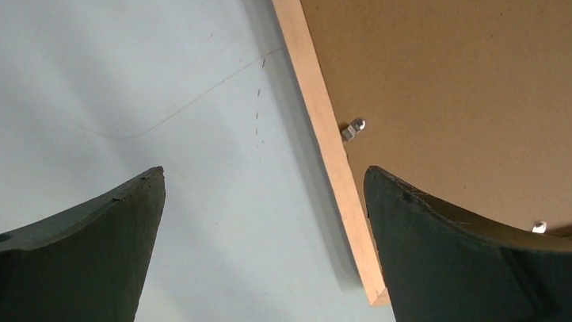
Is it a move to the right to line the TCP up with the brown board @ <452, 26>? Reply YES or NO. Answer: YES.
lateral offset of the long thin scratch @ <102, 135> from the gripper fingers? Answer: 0.12 meters to the left.
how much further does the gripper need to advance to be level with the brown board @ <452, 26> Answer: Looks like 0.09 meters.
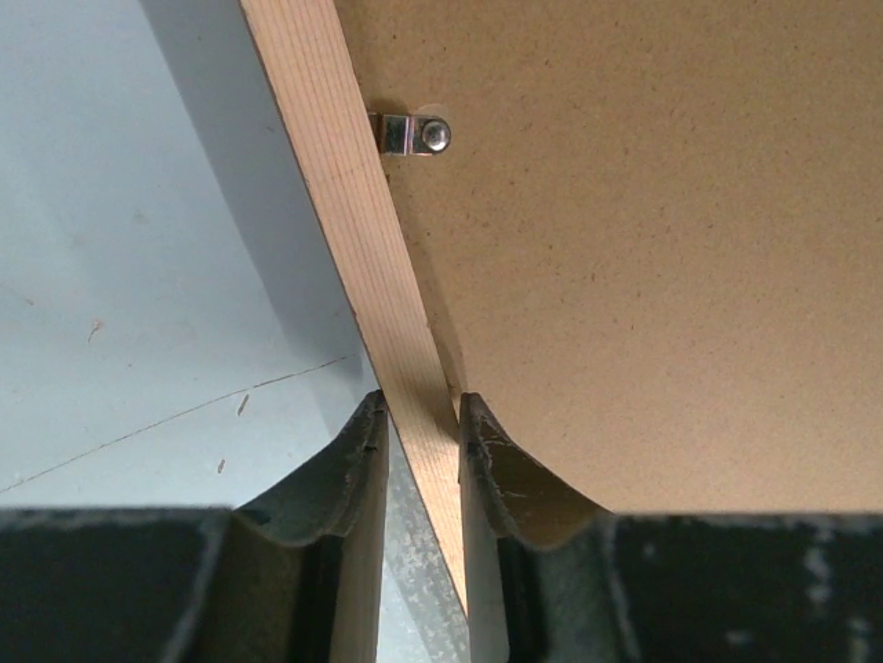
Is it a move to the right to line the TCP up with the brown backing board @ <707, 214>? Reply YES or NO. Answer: YES.
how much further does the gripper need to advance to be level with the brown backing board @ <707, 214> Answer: Looks like 0.04 meters.
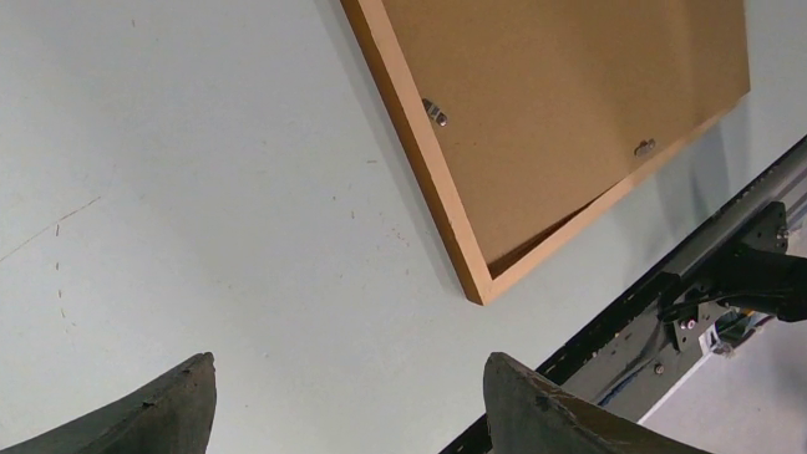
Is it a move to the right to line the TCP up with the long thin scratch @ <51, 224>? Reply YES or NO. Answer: NO.
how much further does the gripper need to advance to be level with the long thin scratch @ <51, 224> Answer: Looks like 0.13 meters.
